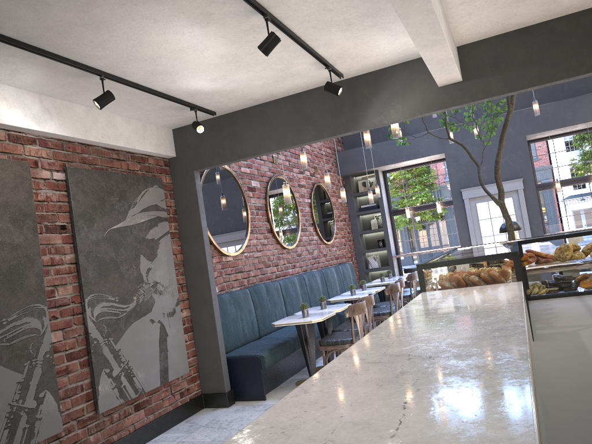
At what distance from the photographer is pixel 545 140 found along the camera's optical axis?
33.3 feet

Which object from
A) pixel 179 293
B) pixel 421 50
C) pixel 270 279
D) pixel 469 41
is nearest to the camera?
pixel 421 50

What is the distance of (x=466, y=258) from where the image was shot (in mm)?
2656

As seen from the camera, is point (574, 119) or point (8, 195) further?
point (574, 119)

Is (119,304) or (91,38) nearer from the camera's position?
(91,38)

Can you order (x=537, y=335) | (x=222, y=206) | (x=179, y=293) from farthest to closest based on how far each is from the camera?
(x=222, y=206) > (x=179, y=293) > (x=537, y=335)

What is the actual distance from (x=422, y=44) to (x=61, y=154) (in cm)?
297

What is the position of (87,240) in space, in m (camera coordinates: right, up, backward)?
(-1.74, -0.11, -4.29)

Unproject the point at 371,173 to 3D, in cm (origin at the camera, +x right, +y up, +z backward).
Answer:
(169, 120, -1146)

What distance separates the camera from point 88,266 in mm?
4255

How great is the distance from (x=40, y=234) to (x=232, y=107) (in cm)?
218

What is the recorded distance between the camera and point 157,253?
200 inches

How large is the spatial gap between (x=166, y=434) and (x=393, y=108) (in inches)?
143

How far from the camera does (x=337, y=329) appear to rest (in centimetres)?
600

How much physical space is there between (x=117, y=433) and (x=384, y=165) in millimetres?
7792

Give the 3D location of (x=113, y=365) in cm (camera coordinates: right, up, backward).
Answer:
(-154, -117, -433)

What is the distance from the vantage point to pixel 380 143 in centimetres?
1070

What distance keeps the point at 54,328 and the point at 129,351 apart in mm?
787

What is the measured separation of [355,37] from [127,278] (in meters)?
2.85

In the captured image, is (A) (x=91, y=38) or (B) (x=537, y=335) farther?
(A) (x=91, y=38)

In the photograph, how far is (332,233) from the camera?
1006 cm

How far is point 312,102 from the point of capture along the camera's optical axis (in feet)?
16.1

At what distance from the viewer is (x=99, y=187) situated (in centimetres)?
451
